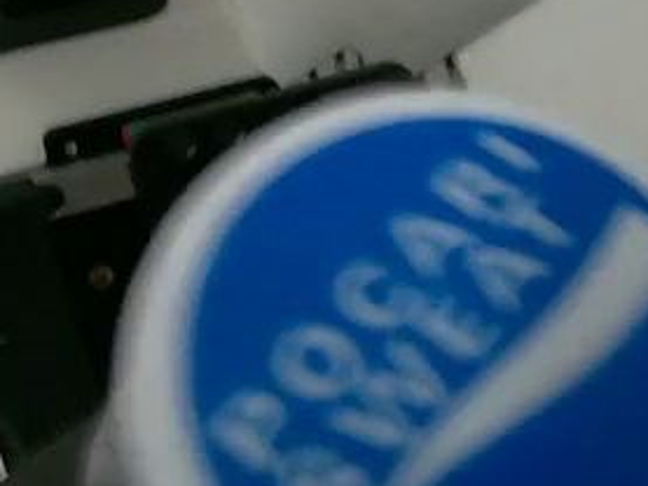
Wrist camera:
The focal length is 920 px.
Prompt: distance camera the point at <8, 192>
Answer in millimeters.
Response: I'd say 163 mm.

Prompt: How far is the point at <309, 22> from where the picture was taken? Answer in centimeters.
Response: Maybe 82.6 cm.

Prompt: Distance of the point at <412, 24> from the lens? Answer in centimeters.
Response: Maybe 83.2 cm.

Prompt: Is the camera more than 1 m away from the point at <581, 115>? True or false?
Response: false

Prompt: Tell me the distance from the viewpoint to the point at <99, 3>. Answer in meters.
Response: The camera is 0.177 m from the point at <99, 3>.

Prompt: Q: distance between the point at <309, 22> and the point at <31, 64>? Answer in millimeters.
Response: About 659 mm.

